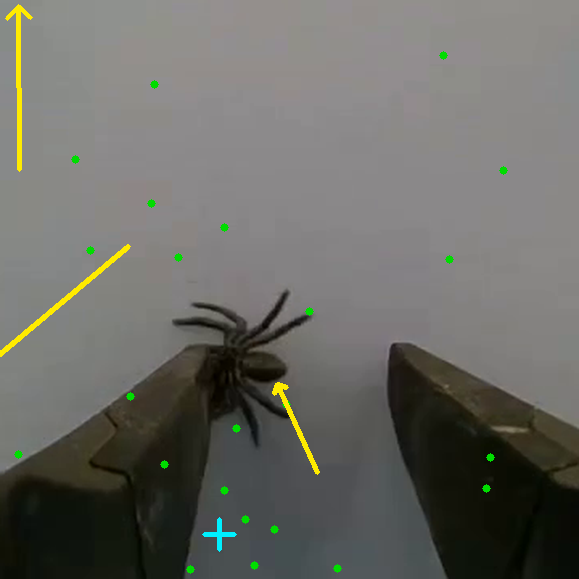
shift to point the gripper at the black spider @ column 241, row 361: 11 millimetres left; 3 millimetres up.
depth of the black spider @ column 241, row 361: 109 millimetres.
